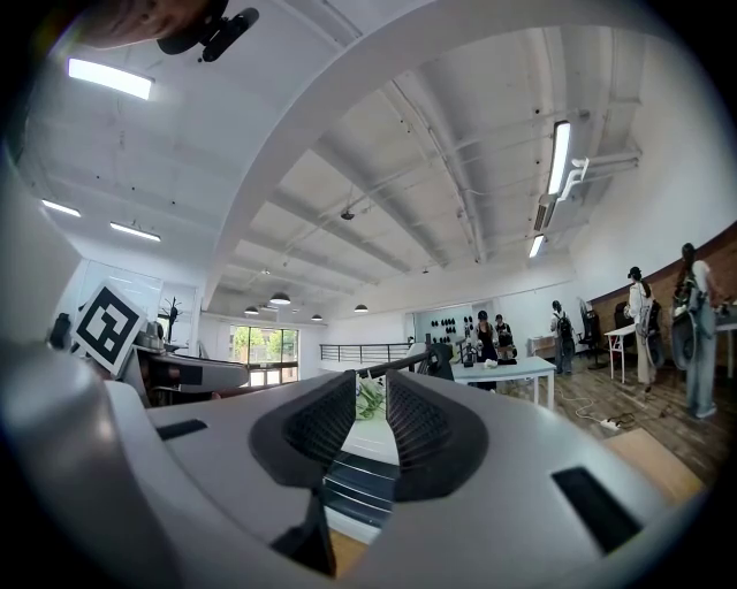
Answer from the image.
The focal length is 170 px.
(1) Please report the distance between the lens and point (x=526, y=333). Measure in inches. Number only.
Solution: 164.4
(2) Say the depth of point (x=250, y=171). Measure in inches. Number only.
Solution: 32.4
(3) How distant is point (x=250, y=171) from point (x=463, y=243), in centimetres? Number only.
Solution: 512.3
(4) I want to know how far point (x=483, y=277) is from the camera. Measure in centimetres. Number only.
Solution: 515.9
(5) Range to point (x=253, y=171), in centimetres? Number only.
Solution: 83.0
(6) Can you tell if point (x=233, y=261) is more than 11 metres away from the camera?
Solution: Nope
